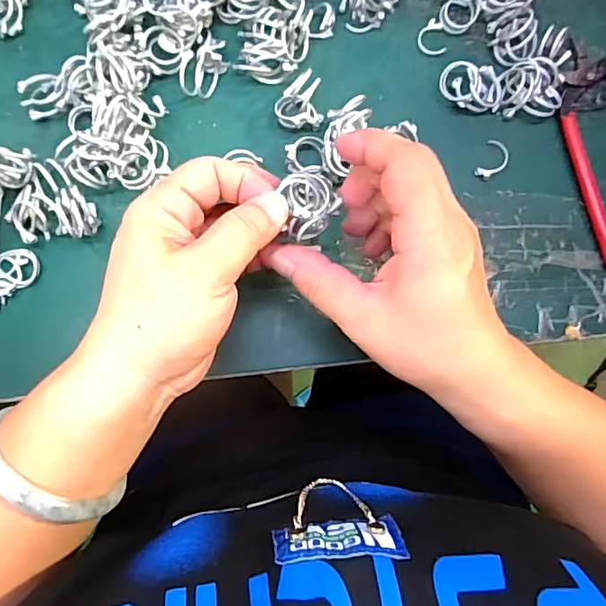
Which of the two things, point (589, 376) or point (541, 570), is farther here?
point (589, 376)

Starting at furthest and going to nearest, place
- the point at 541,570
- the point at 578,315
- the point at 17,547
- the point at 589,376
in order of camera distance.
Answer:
the point at 589,376
the point at 578,315
the point at 17,547
the point at 541,570

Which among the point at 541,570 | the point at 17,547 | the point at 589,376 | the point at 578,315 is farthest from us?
the point at 589,376

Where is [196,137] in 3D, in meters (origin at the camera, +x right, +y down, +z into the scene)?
(-0.066, -0.102, 0.324)

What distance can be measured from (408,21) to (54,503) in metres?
0.34

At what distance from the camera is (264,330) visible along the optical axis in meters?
0.31

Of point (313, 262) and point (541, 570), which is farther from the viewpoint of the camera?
point (313, 262)

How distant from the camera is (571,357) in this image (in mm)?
1060

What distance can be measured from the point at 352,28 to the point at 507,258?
17.5cm

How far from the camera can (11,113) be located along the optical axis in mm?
316

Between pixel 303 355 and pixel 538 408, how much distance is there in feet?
0.42

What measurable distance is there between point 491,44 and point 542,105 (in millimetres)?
51

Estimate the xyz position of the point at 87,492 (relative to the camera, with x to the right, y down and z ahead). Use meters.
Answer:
(-0.093, 0.082, 0.223)

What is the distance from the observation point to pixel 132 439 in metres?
0.23

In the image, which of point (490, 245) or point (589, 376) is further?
point (589, 376)

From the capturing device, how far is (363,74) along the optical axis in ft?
1.10

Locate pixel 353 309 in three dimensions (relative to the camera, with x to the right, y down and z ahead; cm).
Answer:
(2.3, 0.3, 23.6)

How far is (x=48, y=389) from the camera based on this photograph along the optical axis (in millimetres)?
215

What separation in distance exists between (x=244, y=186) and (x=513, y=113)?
0.19m

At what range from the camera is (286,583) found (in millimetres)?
188

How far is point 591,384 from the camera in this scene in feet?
3.37

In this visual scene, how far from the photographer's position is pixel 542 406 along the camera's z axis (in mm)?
245

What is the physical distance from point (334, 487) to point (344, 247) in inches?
5.47
